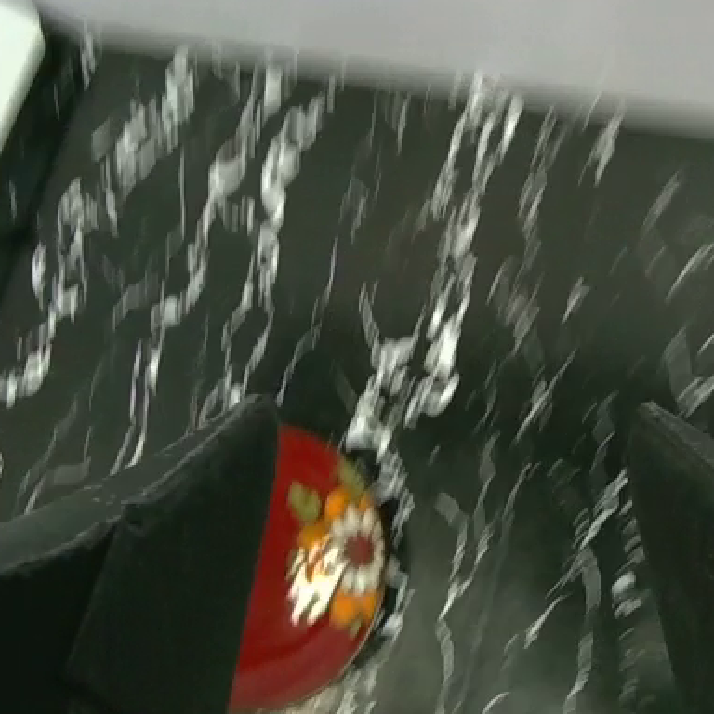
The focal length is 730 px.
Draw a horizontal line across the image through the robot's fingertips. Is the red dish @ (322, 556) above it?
No.
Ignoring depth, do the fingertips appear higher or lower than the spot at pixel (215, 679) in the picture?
In the picture, the fingertips appear higher than the spot at pixel (215, 679).
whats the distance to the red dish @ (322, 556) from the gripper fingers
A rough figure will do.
That's about 0.30 metres.
